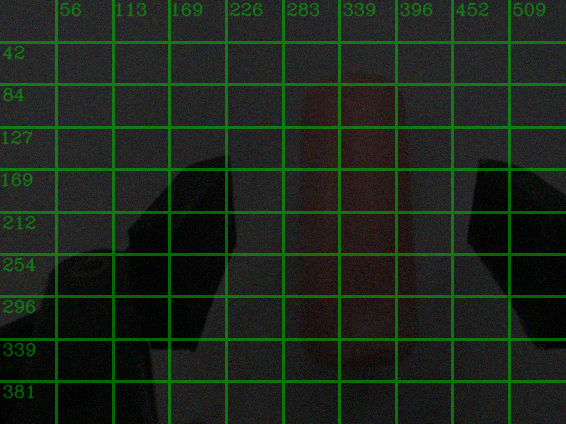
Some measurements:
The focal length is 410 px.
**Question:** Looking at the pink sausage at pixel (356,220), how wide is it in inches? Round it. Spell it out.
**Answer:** one inch

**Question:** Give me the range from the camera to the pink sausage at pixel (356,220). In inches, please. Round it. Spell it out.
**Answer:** four inches

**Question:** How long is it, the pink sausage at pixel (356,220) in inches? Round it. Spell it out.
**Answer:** three inches

